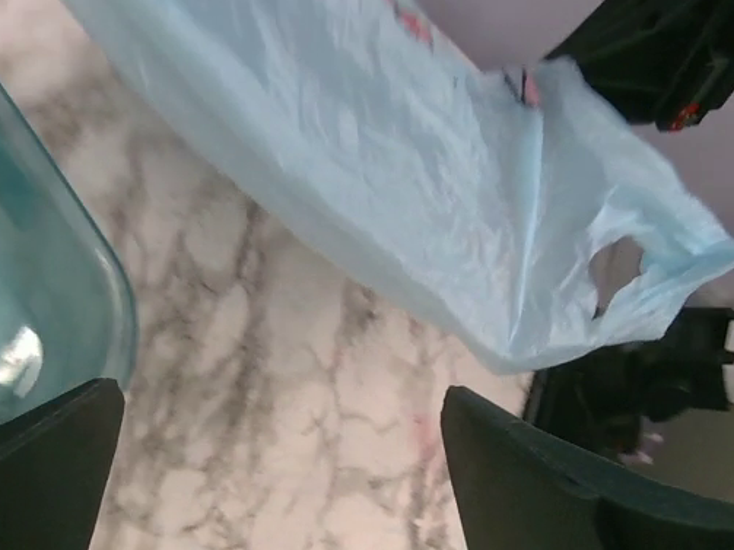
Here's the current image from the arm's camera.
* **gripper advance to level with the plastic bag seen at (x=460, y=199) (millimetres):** 131
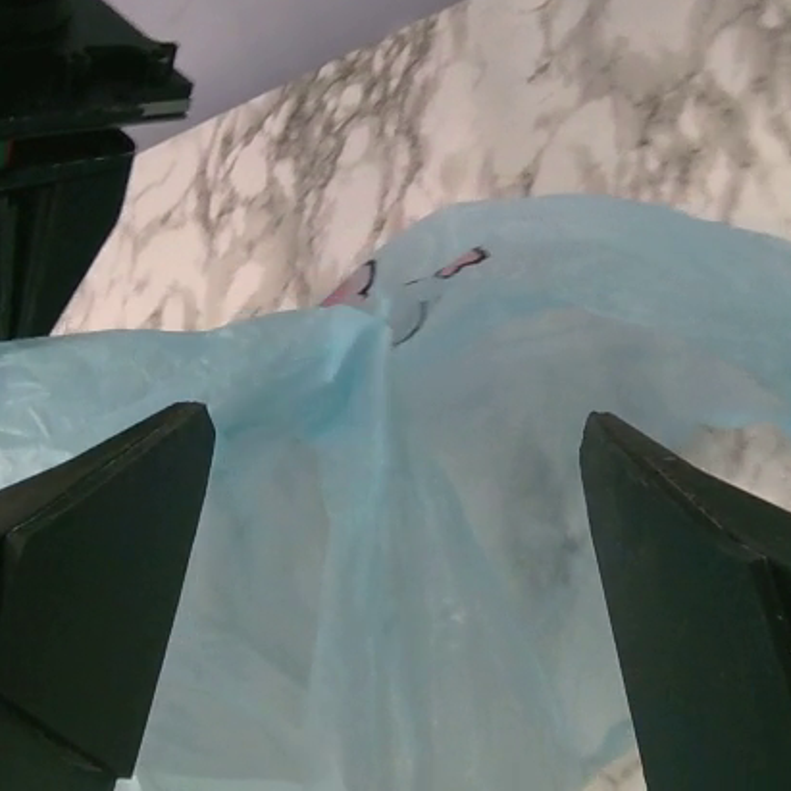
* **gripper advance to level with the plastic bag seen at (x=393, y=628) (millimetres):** 39
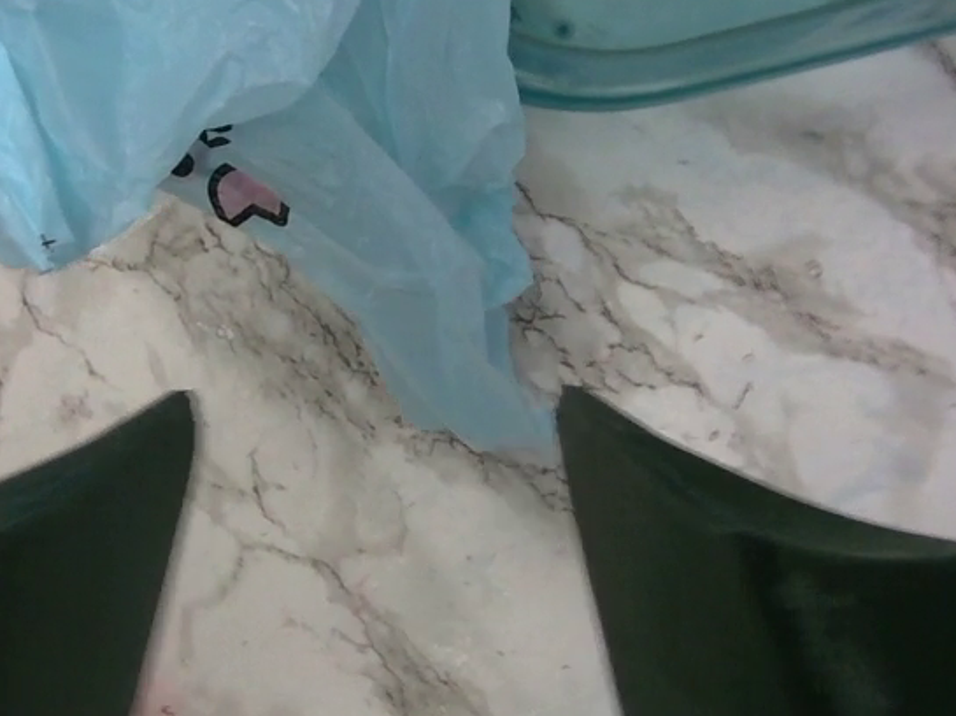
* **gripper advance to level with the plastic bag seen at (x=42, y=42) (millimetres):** 48
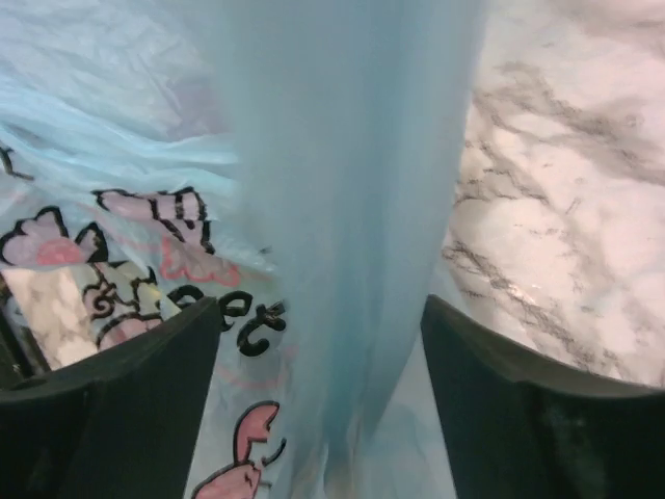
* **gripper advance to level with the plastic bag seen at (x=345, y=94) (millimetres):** 119
